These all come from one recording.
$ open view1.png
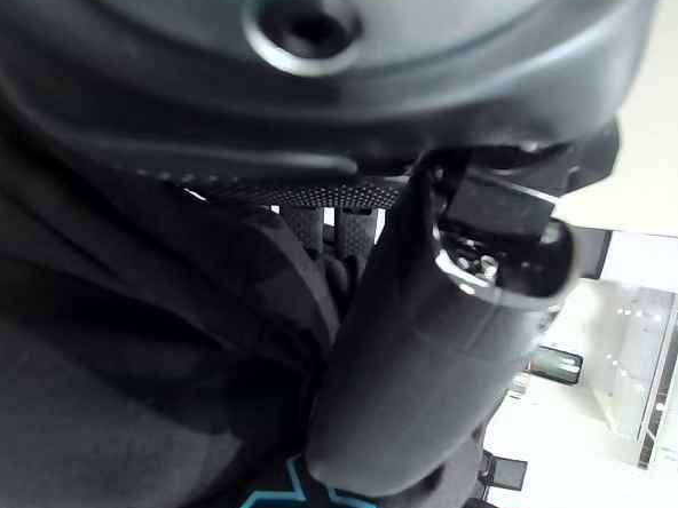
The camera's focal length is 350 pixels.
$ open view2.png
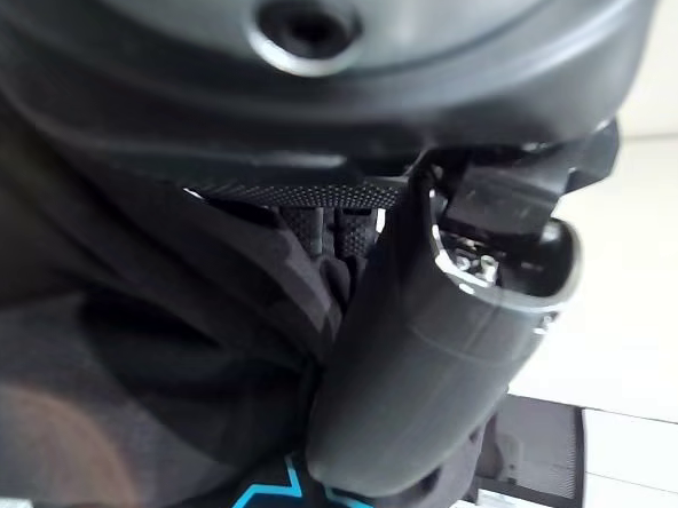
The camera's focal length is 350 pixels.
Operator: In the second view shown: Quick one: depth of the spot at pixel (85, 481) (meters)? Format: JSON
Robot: {"answer_m": 0.082}
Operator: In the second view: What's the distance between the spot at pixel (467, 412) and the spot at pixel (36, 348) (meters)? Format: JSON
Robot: {"answer_m": 0.102}
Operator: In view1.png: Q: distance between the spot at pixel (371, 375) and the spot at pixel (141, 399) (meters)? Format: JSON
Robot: {"answer_m": 0.053}
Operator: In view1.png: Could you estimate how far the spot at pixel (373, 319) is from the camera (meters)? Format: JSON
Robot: {"answer_m": 0.074}
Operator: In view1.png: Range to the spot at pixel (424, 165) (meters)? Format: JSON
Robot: {"answer_m": 0.071}
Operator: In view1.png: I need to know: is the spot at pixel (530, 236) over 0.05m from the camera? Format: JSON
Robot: {"answer": true}
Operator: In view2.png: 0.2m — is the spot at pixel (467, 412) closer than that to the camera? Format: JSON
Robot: {"answer": true}
